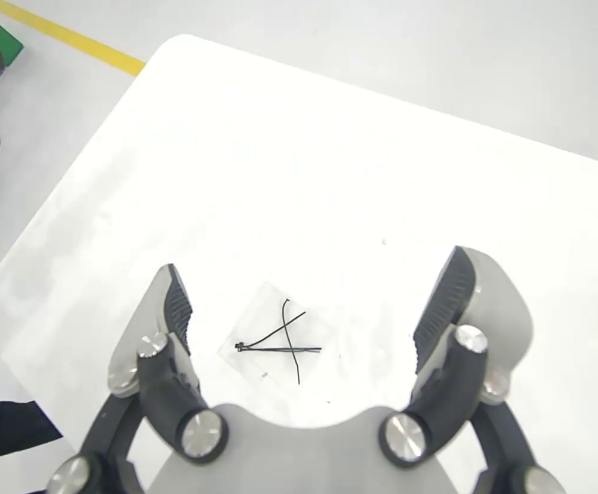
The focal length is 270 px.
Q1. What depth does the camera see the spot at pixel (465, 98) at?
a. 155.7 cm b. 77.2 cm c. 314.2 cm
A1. b.

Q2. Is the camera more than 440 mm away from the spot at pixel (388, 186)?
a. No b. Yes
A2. a.

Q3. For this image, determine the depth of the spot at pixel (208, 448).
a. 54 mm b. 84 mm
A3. a.

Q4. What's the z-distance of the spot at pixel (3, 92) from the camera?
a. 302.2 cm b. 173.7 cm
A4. b.

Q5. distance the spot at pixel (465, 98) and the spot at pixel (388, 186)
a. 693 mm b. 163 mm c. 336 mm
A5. a.

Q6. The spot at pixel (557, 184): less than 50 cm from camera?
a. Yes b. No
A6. a.

